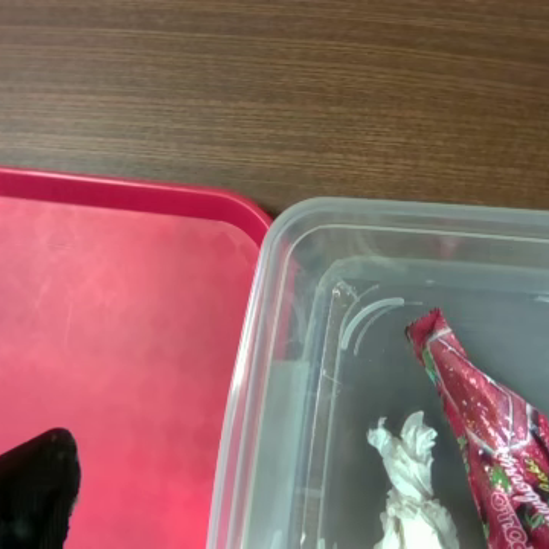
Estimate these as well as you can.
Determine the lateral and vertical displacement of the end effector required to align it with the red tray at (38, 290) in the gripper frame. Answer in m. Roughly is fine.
0.15 m left; 0.05 m down
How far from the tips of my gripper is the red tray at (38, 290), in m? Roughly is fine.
0.24 m
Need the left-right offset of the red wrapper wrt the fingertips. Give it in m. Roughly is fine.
0.08 m right
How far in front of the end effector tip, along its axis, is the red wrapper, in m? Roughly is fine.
0.09 m
